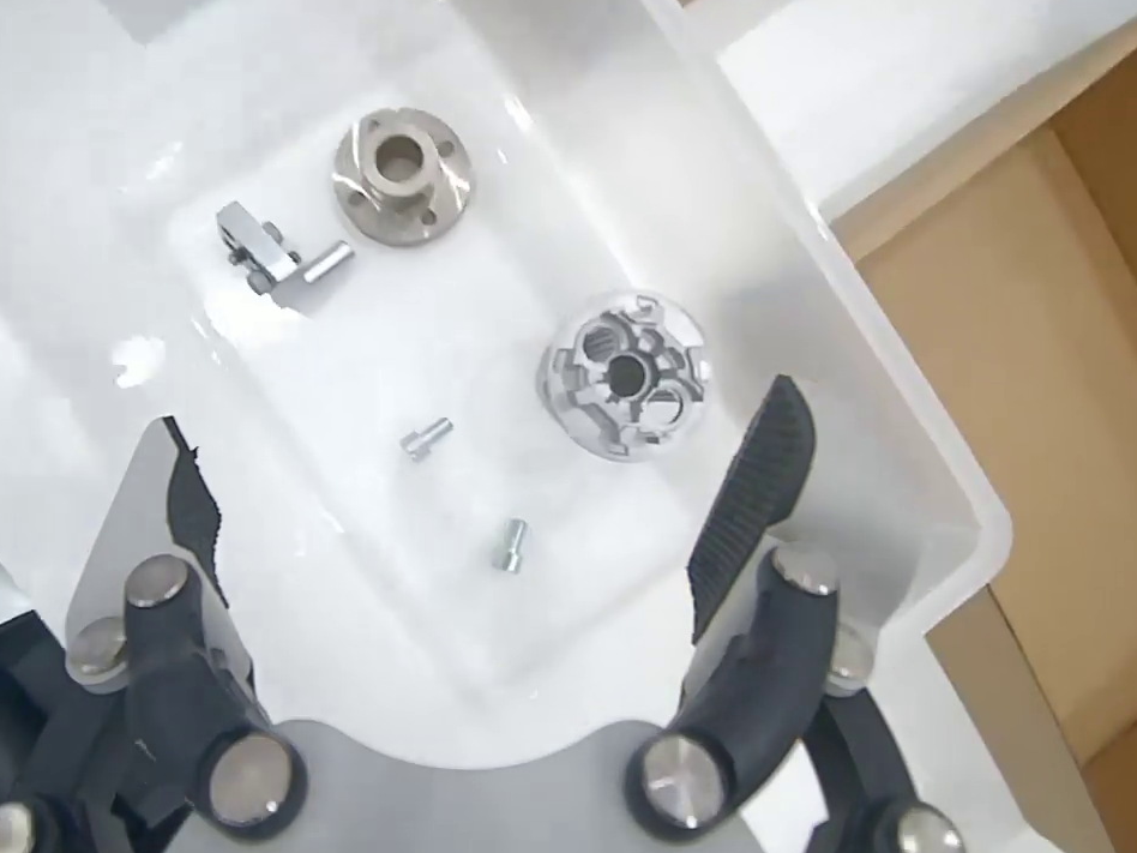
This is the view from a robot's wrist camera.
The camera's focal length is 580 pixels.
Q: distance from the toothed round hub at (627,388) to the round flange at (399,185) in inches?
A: 4.6 inches
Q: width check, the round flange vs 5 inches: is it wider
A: nope
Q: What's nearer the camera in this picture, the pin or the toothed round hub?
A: the toothed round hub
